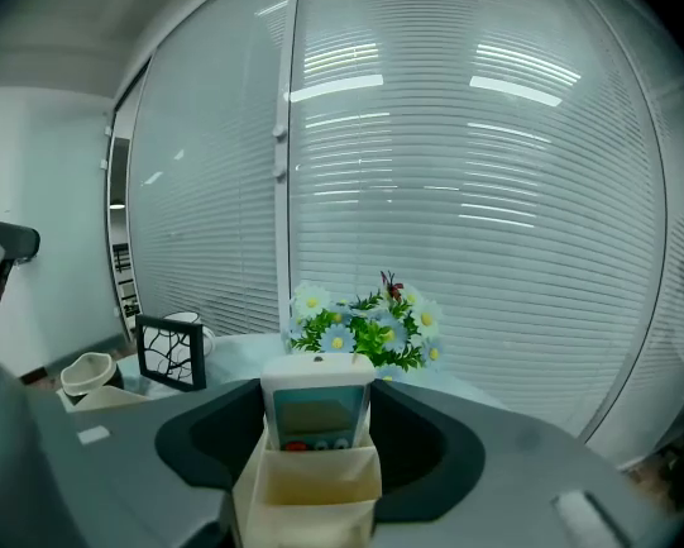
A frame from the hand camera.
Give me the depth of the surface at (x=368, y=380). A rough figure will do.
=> around 0.08 m
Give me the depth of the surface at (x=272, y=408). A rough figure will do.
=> around 0.07 m
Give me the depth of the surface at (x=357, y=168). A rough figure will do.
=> around 0.38 m
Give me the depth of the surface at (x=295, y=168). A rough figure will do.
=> around 0.41 m
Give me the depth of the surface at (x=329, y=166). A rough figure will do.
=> around 0.39 m
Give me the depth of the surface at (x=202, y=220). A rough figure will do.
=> around 0.51 m
